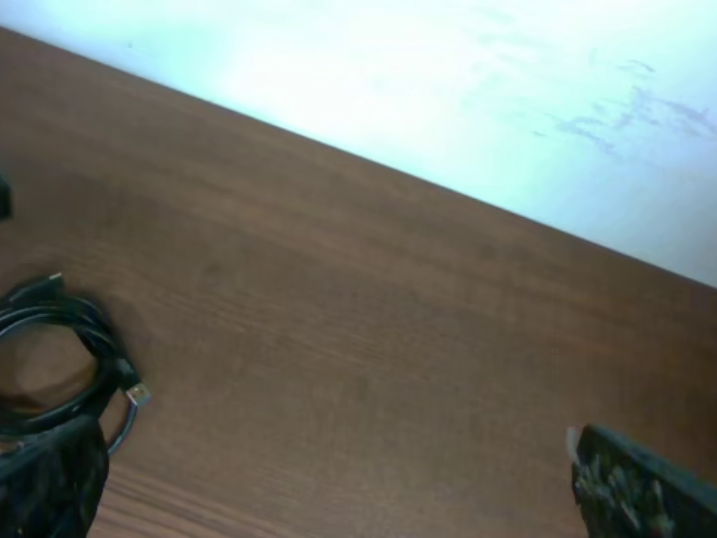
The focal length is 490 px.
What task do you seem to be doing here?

Probably picking up or moving a cable

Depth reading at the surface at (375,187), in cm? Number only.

55.3

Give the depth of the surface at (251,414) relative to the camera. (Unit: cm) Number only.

40.1

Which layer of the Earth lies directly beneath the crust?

The mantle

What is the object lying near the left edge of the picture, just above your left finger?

A coiled black cable

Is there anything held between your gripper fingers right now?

No, your gripper fingers are open with nothing held between them.

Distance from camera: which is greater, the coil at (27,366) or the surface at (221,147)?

surface at (221,147)

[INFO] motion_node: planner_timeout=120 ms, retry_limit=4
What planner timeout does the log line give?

The log line gives a planner timeout of 120 ms.

